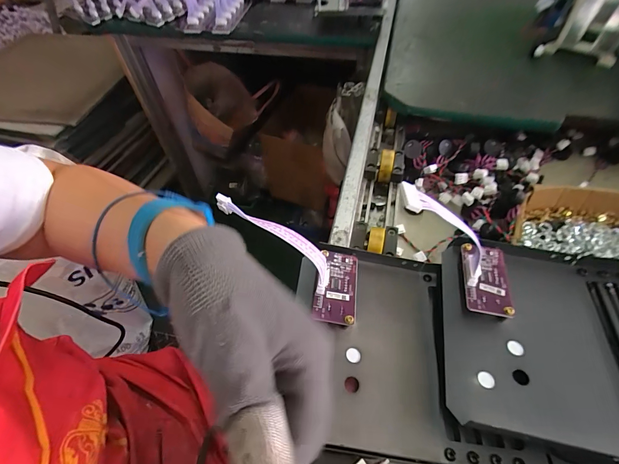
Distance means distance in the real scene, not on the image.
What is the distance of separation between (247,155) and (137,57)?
0.45 m

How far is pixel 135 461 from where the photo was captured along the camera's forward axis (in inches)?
10.29

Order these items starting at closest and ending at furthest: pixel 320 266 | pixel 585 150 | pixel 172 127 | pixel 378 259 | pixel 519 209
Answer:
1. pixel 320 266
2. pixel 378 259
3. pixel 519 209
4. pixel 585 150
5. pixel 172 127

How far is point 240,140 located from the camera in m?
1.18

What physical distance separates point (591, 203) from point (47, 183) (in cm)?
59.4

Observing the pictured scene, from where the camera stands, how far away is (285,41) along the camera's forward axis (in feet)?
2.37

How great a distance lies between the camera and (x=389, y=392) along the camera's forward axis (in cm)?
23.2

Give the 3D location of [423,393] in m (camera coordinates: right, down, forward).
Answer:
(0.083, 0.117, 0.236)

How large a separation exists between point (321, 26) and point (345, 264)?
24.49 inches

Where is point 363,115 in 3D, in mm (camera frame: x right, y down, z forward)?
(82, -176, 492)

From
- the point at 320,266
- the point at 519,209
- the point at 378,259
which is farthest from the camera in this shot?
the point at 519,209

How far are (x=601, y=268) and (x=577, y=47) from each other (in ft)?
1.62

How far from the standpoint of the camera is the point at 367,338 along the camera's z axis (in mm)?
258

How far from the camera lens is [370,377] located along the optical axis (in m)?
0.24

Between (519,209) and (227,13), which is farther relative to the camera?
(227,13)

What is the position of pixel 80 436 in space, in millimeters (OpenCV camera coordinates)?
(-155, 138, 221)

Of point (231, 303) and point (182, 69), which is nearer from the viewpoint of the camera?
point (231, 303)

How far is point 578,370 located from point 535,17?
0.59m

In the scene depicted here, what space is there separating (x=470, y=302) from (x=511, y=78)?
530 millimetres

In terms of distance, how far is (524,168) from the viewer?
470 millimetres

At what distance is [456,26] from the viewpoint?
0.69 meters

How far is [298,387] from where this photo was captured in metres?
0.15
